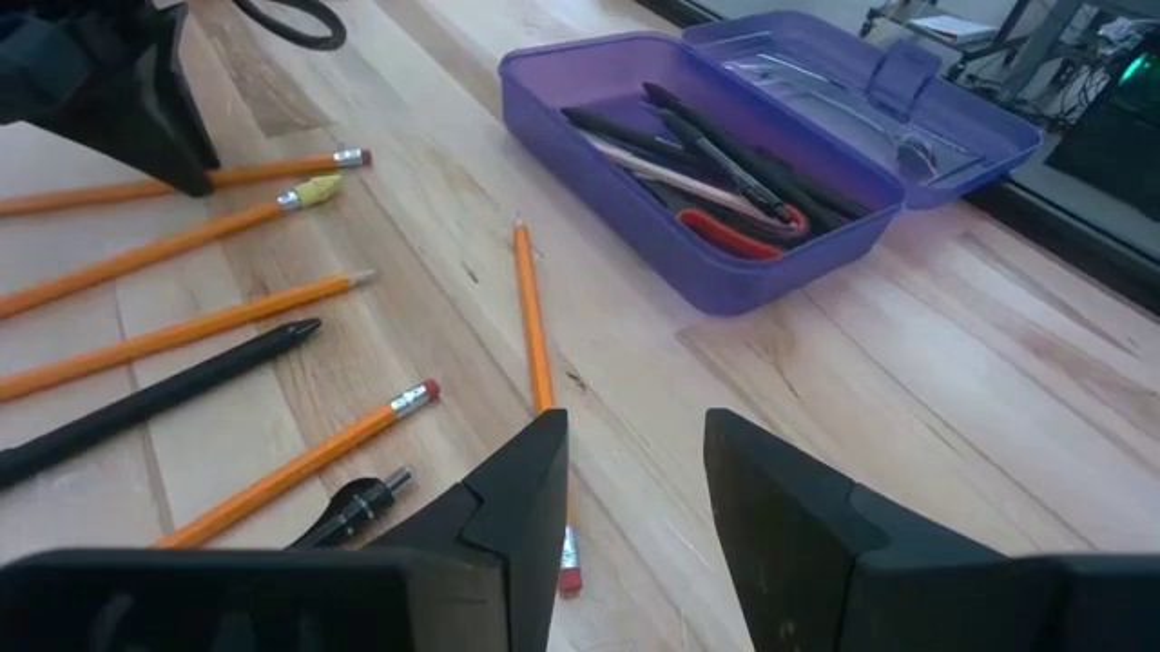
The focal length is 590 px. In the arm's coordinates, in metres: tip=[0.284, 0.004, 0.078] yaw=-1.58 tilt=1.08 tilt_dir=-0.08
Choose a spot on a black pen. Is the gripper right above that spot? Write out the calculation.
Black pen: at (78, 435)
Spot straight below the gripper: (578, 597)
Error right in the picture ~ -0.168 m
Error up in the picture ~ 0.043 m
Picture right, in the arm's axes = (cos(yaw), sin(yaw)) = (cos(-1.58), sin(-1.58)) = (-0.009, -1.000)
Picture up, in the arm's axes = (-sin(yaw), cos(yaw)) = (1.000, -0.009)
Move = error right * picture right + error up * picture up = -0.168 * (-0.009, -1.000) + 0.043 * (1.000, -0.009) = (0.045, 0.168) m
New position = tip + move = (0.284, 0.004) + (0.045, 0.168) = (0.329, 0.172) m
Distance to move = sqrt(0.045**2 + 0.168**2) = 0.174 m
Lined up (within 0.02 m)? 0.174 >= 0.02, so no
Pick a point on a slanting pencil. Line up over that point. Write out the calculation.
Slanting pencil: at (316, 191)
Spot straight below the gripper: (578, 597)
Error right in the picture ~ -0.134 m
Error up in the picture ~ 0.190 m
Picture right, in the arm's axes = (cos(yaw), sin(yaw)) = (cos(-1.58), sin(-1.58)) = (-0.009, -1.000)
Picture up, in the arm's axes = (-sin(yaw), cos(yaw)) = (1.000, -0.009)
Move = error right * picture right + error up * picture up = -0.134 * (-0.009, -1.000) + 0.190 * (1.000, -0.009) = (0.191, 0.132) m
New position = tip + move = (0.284, 0.004) + (0.191, 0.132) = (0.475, 0.136) m
Distance to move = sqrt(0.191**2 + 0.132**2) = 0.232 m
Lined up before moving (within 0.02 m)? 0.232 >= 0.02, so no
